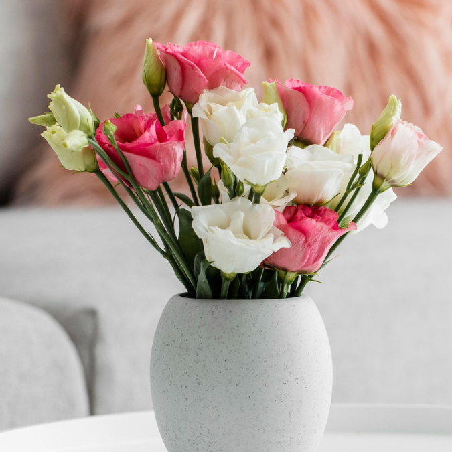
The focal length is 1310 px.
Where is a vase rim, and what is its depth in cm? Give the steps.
Location: (240, 300)
Opposite edges: (171, 298), (309, 299)
Span in the image = √((309 - 171)² + (299 - 298)²) = 138 px
Real span ≈ 9.9 cm
Distance from the camera = focal length × real span / span in the image = 1310 × 9.9 / 138 = 94.0 cm
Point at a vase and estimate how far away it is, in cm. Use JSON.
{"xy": [240, 390], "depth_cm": 88.6}
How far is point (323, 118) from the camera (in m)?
0.903
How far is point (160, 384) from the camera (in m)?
0.910
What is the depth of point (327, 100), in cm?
89.5
